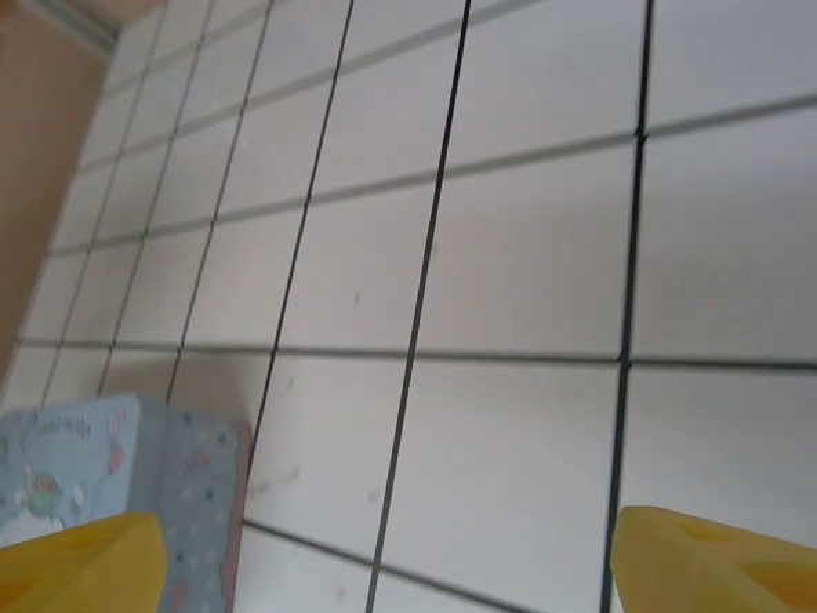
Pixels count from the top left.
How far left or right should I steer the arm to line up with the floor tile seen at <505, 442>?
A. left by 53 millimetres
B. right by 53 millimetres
B
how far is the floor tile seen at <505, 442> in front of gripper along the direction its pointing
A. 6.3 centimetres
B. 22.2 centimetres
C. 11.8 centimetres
C
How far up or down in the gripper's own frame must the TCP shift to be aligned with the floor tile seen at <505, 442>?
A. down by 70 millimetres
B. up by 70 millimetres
A
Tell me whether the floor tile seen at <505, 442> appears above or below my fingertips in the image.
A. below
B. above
B
